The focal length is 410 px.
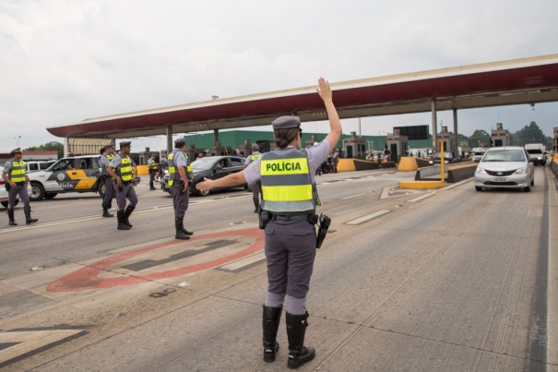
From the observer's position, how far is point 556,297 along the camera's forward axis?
4.24 meters

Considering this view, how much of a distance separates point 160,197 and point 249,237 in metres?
9.85

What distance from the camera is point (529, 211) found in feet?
32.8

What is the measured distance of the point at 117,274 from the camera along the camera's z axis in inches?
208

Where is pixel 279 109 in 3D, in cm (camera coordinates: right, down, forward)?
(8, -700, 3728)

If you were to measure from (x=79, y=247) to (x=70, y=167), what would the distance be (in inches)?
426

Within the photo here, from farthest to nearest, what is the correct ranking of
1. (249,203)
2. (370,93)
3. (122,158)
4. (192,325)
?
1. (370,93)
2. (249,203)
3. (122,158)
4. (192,325)

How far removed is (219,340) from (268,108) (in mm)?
34626

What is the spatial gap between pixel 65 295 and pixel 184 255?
198 cm

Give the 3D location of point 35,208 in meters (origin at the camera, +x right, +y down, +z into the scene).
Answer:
(-8.16, 0.74, 13.66)

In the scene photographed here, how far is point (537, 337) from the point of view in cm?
335

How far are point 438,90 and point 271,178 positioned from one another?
3061 centimetres

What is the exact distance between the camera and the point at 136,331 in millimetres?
3529

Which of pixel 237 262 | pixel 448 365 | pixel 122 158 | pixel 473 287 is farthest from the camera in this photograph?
pixel 122 158

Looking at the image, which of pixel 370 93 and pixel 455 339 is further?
pixel 370 93

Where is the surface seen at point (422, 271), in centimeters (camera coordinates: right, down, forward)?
(183, 109, 518)

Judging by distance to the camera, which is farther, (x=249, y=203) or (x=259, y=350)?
(x=249, y=203)

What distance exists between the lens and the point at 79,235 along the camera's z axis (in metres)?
8.17

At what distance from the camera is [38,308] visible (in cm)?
412

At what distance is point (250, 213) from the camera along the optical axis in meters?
10.8

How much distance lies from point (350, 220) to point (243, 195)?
7.37m

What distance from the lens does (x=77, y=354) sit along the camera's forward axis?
3156mm
